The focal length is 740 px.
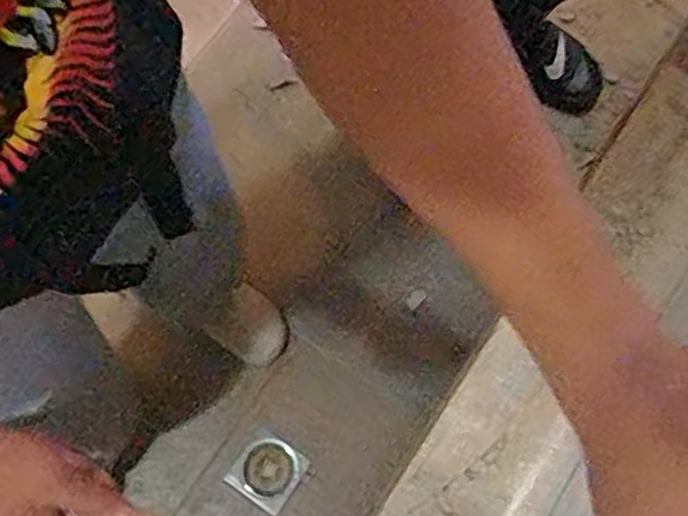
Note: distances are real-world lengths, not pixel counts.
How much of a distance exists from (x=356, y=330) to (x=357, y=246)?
0.157m

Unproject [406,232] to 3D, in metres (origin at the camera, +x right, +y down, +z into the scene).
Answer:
(0.116, -0.048, 1.355)

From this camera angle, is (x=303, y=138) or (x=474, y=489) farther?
(x=303, y=138)

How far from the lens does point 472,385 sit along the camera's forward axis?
0.435m

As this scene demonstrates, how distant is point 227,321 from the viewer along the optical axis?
122.7 centimetres

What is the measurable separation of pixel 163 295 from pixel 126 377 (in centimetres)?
13.8

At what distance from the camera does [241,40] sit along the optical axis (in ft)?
4.530

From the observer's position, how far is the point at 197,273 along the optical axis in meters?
1.212

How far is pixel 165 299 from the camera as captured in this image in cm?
119.6

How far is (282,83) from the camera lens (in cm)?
138.1

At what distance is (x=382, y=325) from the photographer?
1.330 metres

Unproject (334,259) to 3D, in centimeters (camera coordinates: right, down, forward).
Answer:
(-1.8, 0.3, 138.0)

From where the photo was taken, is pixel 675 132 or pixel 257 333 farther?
pixel 257 333

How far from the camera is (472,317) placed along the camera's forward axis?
1294 millimetres

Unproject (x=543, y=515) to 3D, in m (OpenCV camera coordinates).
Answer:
(0.113, 0.147, 0.415)

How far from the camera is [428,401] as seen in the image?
127.7cm

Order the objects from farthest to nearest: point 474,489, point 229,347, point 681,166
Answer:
point 229,347, point 681,166, point 474,489

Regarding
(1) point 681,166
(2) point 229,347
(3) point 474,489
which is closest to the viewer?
(3) point 474,489

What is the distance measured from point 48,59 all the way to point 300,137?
3.476ft

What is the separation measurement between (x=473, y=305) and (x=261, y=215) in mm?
432

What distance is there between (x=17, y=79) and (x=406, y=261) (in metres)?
1.042

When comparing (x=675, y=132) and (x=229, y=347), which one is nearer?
(x=675, y=132)

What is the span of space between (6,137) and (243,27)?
1076mm
